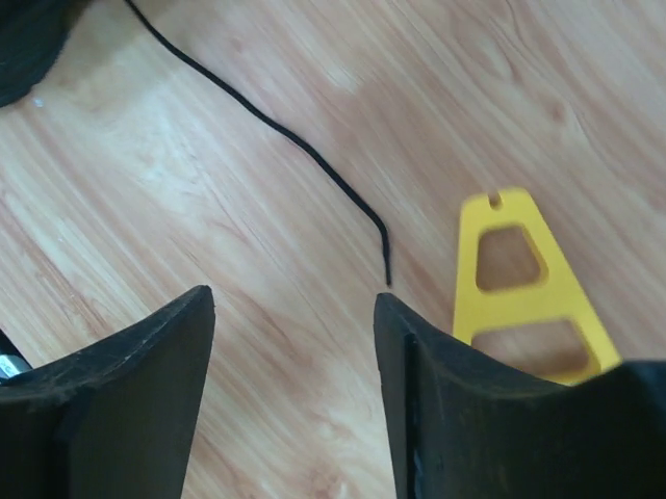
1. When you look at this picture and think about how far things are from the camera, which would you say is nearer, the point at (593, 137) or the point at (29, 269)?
The point at (593, 137).
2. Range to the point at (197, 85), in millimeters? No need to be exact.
266 millimetres.
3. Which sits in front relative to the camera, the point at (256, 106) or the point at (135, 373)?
The point at (135, 373).
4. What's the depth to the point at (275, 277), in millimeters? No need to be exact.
277 millimetres.
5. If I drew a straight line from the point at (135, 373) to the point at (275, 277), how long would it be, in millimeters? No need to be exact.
194 millimetres.
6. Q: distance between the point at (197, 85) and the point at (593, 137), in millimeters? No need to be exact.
226 millimetres.
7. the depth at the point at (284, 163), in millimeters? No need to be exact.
266 millimetres.
